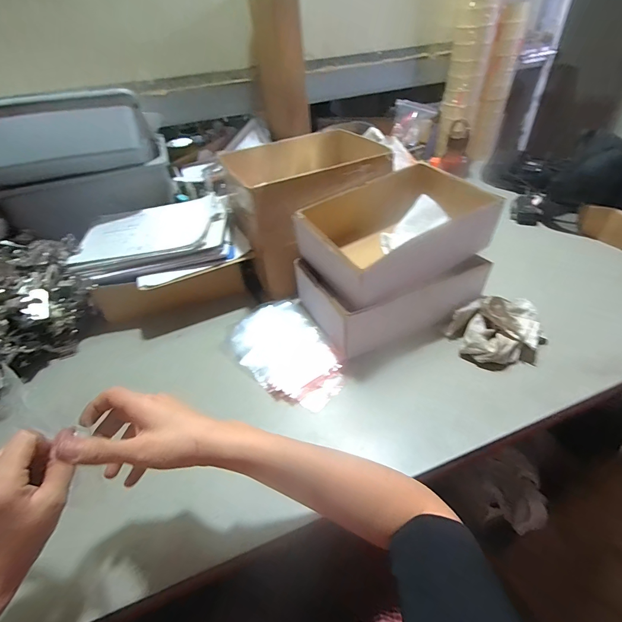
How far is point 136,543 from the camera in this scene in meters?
0.398

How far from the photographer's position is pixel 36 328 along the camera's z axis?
601 mm

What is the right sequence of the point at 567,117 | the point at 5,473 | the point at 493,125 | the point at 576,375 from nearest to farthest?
the point at 5,473
the point at 576,375
the point at 493,125
the point at 567,117

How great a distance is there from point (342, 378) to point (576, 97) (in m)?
2.513

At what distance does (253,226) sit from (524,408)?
1.796 feet

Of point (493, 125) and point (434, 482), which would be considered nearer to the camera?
point (434, 482)

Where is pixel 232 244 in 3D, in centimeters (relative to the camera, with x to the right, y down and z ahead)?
(-16.4, -13.9, 70.3)

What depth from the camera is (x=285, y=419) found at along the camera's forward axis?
0.506 m

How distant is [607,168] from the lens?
2.484ft

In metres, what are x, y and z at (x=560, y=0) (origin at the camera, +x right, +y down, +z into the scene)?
(0.782, -0.972, 1.057)

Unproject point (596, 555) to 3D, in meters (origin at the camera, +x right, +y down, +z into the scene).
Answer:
(0.607, 0.521, 0.718)

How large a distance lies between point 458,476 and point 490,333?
18.47 inches

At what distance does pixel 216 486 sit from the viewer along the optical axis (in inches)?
18.92

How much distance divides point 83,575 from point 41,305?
17.01 inches

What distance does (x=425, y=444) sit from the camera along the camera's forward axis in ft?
1.560

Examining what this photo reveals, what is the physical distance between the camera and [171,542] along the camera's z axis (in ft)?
1.297

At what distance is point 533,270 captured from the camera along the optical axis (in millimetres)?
897

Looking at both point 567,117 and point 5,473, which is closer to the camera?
point 5,473

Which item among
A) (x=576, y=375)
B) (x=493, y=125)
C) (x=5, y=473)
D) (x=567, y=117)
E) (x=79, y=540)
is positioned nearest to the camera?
(x=5, y=473)

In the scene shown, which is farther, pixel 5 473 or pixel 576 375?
pixel 576 375

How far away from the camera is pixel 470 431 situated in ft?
1.575

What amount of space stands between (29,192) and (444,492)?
1197mm

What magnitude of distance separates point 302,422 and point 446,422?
21.1cm
